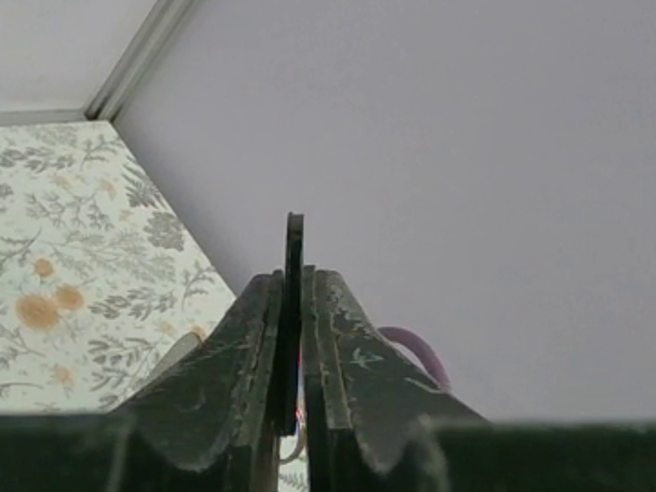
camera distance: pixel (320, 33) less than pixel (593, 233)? No
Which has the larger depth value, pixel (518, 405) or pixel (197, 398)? Pixel (518, 405)
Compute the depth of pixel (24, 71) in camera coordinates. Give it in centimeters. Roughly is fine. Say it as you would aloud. Eighty-five centimetres
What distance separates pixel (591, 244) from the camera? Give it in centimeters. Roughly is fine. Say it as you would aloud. Seventy-one centimetres
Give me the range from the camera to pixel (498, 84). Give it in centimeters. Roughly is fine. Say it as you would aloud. Seventy-three centimetres
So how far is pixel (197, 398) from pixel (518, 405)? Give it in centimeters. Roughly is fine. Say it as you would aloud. Seventy-three centimetres
